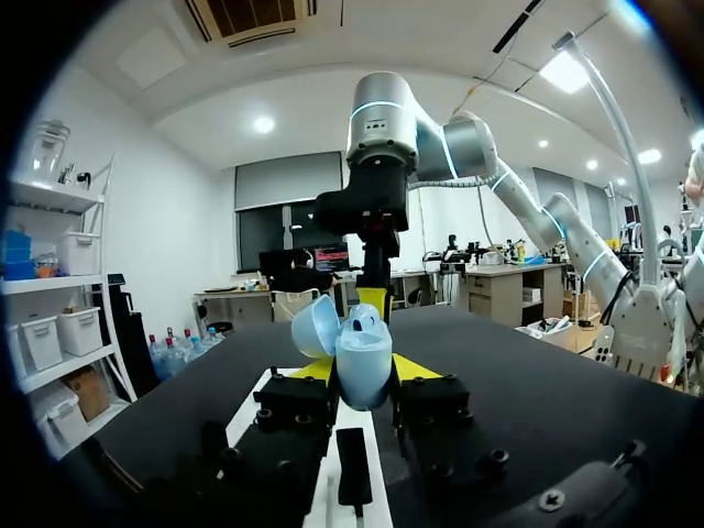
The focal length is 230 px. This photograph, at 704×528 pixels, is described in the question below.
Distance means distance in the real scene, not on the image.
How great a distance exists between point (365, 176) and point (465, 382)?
0.287 metres

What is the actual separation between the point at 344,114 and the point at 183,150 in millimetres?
1925

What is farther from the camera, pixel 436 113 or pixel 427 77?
pixel 436 113

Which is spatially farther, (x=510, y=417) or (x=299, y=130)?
(x=299, y=130)

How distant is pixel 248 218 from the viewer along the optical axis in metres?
2.964

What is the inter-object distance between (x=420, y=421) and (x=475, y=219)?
131.70 inches

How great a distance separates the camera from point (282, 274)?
192.1cm

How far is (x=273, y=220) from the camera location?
2.995 meters

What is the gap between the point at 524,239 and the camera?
9.654 feet

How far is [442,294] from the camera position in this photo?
2.550 m

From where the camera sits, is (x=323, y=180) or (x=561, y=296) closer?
(x=561, y=296)

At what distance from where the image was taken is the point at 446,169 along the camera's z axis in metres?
0.331

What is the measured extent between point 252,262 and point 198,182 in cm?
135.6

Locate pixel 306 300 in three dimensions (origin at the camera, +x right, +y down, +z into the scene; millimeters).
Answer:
(-459, 261, 1832)

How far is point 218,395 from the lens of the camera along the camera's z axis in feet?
0.807

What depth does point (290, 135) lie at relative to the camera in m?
2.281

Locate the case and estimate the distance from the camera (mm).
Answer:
[363,361], 90 mm

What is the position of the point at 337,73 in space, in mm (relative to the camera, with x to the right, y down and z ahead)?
(-204, -1549, 1342)
